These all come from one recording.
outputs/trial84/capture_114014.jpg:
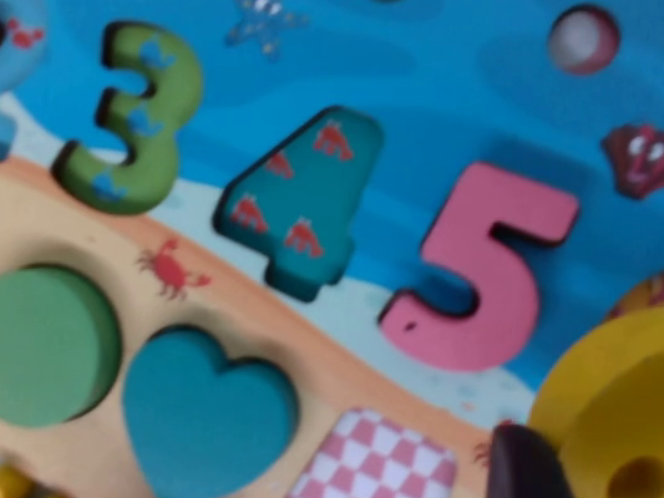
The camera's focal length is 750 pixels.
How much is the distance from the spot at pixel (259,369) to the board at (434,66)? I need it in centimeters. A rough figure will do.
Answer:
7 cm.
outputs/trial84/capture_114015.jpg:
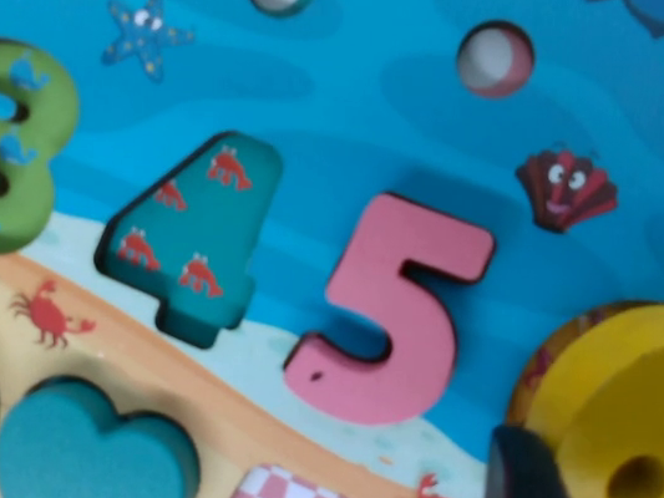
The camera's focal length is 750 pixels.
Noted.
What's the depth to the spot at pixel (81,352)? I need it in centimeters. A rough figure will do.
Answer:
15 cm.
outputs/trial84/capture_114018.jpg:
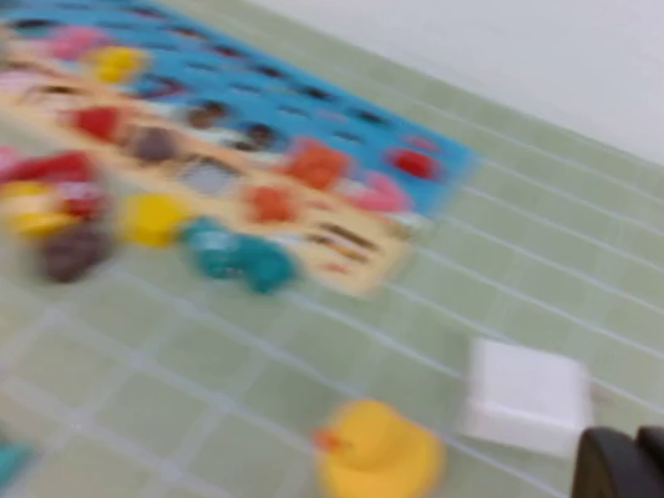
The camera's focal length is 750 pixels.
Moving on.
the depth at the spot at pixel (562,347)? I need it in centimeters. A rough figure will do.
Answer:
40 cm.
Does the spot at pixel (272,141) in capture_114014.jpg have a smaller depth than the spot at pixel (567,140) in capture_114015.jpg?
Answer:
No.
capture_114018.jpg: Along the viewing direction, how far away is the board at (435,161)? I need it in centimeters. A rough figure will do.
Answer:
49 cm.
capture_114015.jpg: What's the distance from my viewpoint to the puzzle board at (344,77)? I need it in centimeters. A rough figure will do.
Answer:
14 cm.
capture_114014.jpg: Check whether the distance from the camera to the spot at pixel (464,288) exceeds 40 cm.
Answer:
No.
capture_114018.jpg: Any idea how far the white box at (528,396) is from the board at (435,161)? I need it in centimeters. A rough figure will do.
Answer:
20 cm.
